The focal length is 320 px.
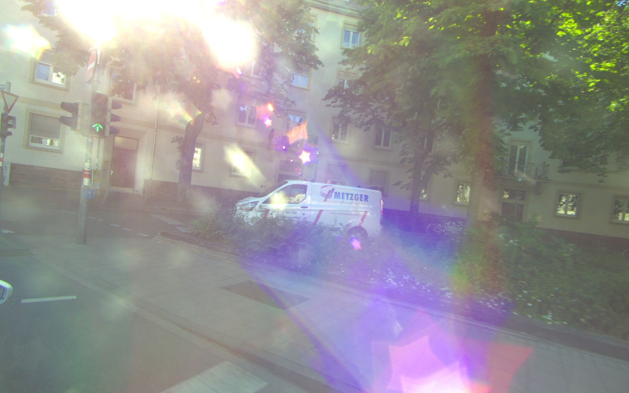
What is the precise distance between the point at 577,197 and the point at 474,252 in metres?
20.1

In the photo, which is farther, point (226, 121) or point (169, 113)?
point (226, 121)

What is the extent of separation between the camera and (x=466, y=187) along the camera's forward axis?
22.7 metres

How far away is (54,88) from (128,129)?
3507 millimetres

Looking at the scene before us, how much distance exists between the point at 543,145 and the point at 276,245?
6346 mm

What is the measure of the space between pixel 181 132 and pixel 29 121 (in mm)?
6794

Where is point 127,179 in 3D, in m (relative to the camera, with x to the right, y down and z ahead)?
(-10.70, -1.40, 18.42)

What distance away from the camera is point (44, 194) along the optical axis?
46.8 ft

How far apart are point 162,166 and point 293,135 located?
320 inches

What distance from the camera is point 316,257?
6366mm

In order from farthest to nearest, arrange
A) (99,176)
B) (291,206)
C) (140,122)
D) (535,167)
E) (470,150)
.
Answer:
(535,167) > (140,122) > (99,176) > (291,206) > (470,150)

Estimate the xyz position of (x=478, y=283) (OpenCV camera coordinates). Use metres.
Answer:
(2.39, 1.10, 4.75)

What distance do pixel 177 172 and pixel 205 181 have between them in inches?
65.7

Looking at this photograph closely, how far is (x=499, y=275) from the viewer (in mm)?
5324

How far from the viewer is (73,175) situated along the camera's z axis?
16.5 m

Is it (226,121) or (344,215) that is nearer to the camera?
(344,215)

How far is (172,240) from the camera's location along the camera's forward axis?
7718 millimetres

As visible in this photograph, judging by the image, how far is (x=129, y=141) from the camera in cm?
1833

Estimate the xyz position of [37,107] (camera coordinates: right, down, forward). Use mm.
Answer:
(-13368, -4510, 15508)

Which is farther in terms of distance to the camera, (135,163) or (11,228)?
(135,163)

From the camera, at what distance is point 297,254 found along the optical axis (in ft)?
21.0

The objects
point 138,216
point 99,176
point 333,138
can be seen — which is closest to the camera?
point 138,216

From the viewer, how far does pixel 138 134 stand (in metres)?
18.0
